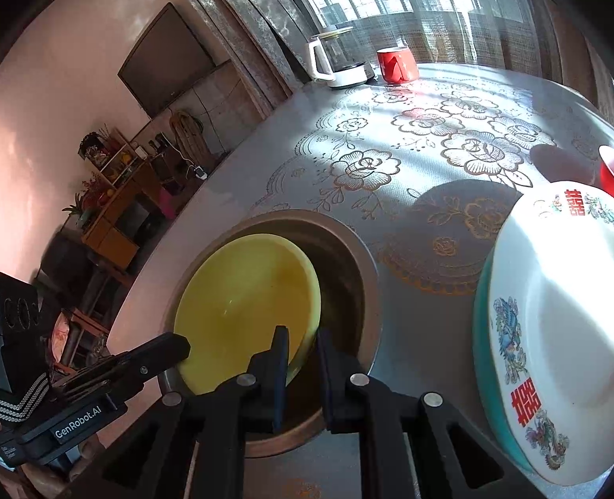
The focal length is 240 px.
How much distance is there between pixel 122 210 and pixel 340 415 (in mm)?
2799

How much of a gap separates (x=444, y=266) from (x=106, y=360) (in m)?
0.282

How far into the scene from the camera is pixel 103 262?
1832 mm

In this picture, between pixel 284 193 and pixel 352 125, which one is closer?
pixel 284 193

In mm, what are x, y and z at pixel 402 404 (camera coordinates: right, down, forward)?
(33, 52, 66)

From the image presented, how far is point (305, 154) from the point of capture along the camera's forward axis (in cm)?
35.5

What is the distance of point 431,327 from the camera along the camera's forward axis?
14.3cm

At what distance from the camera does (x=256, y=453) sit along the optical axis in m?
0.086

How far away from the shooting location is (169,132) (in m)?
1.674

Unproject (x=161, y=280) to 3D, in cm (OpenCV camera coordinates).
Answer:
(-21.7, 4.3, 31.4)

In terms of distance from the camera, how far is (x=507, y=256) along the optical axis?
0.103 meters

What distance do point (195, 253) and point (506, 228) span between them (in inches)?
13.46

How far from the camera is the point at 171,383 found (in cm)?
13.6

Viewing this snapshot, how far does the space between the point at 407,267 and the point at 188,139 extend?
77.49 inches

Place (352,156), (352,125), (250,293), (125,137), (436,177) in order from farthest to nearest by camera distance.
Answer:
(125,137)
(352,125)
(352,156)
(436,177)
(250,293)

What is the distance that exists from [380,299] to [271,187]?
0.258m

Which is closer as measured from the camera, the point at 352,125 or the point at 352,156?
the point at 352,156

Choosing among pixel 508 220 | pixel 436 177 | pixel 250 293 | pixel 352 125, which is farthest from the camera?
pixel 352 125

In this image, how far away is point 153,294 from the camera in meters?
0.303

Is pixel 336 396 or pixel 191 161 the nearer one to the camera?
pixel 336 396

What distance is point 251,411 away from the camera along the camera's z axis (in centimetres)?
6.4

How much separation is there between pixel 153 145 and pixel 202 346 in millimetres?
2543

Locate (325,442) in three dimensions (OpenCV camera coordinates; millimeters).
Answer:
(13, 125, 121)
